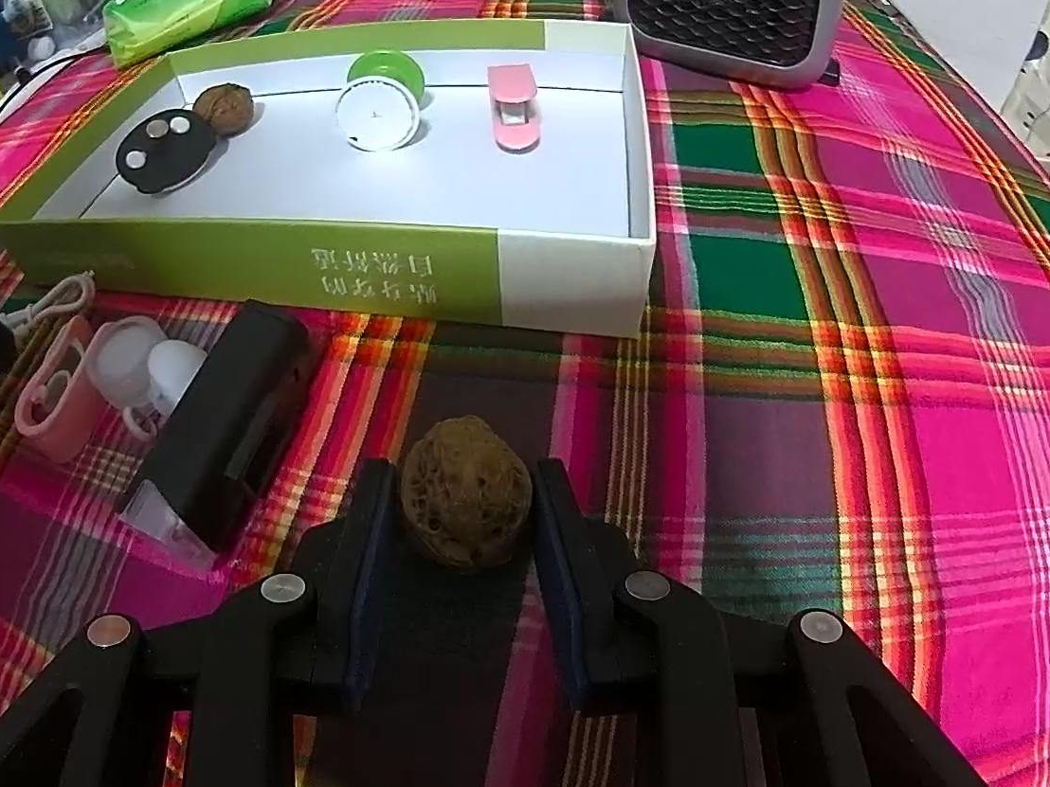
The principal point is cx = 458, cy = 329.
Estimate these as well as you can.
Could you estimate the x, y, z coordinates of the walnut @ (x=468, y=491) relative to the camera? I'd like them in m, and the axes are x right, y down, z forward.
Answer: (0.002, 0.029, 0.102)
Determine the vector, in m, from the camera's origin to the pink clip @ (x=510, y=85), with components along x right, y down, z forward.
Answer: (0.020, -0.092, 0.206)
